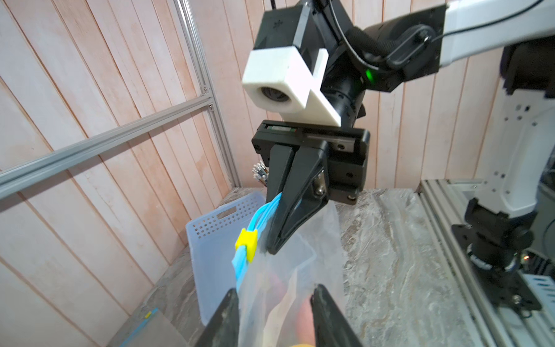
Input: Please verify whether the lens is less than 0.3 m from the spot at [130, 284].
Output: no
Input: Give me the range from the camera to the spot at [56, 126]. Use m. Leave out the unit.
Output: 0.393
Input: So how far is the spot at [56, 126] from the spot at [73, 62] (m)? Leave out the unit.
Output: 0.129
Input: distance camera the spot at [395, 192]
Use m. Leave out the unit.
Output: 0.681
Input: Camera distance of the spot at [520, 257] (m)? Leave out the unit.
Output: 0.388
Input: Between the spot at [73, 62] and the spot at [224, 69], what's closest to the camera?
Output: spot at [73, 62]
